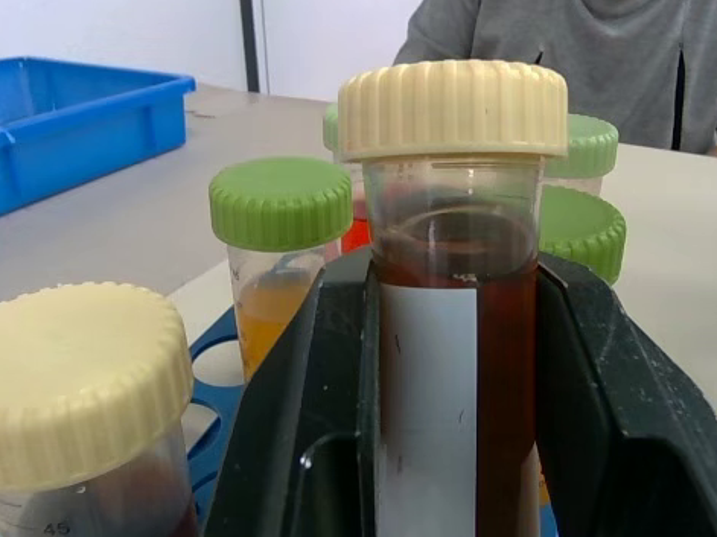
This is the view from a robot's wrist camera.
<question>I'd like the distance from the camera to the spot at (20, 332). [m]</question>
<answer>0.097 meters.</answer>
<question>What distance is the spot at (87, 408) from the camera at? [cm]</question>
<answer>Roughly 8.2 centimeters from the viewpoint.</answer>
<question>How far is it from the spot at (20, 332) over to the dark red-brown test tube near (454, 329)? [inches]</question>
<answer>Roughly 2.7 inches.</answer>
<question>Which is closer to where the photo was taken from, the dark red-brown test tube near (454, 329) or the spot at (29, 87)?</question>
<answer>The dark red-brown test tube near (454, 329) is the nearer one.</answer>
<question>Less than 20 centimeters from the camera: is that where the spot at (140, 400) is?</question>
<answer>Yes</answer>
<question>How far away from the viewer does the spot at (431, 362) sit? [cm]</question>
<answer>That's 7.8 centimeters.</answer>
